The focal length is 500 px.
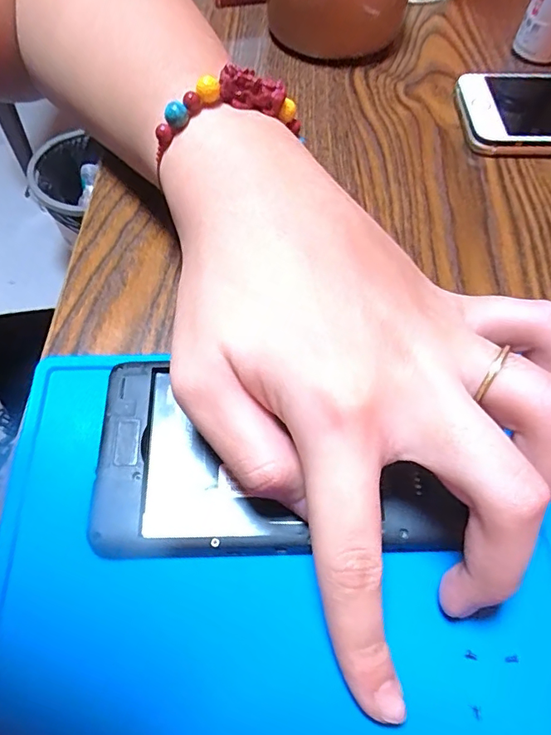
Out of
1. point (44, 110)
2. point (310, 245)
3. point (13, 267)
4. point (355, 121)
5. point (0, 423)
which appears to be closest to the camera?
point (310, 245)

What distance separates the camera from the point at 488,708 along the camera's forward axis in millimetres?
147

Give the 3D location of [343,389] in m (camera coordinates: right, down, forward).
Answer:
(0.018, 0.006, 0.137)

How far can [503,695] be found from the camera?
14.9 centimetres

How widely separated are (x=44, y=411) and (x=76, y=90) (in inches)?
6.10

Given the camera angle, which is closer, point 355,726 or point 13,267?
point 355,726

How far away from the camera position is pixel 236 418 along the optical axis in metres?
0.149

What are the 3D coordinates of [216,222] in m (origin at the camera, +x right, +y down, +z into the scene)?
(-0.019, -0.046, 0.161)

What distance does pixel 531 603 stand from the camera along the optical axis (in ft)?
0.530

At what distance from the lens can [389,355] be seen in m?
0.144

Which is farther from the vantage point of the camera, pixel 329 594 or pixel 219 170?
pixel 219 170

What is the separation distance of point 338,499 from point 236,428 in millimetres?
36

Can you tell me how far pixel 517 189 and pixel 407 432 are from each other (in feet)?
0.611

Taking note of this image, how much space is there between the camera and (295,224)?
0.519 feet

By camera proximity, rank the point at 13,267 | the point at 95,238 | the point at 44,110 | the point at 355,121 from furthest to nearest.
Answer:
the point at 13,267 → the point at 44,110 → the point at 355,121 → the point at 95,238

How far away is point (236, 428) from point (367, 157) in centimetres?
20.0

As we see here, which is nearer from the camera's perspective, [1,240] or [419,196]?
[419,196]

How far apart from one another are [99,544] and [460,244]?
211 mm

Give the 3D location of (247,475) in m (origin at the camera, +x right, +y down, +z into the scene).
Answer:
(-0.009, 0.033, 0.150)

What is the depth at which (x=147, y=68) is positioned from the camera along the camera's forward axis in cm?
19.5

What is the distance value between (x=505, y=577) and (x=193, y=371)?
0.105 m

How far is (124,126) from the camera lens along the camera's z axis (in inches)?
8.11

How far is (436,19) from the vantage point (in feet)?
1.177
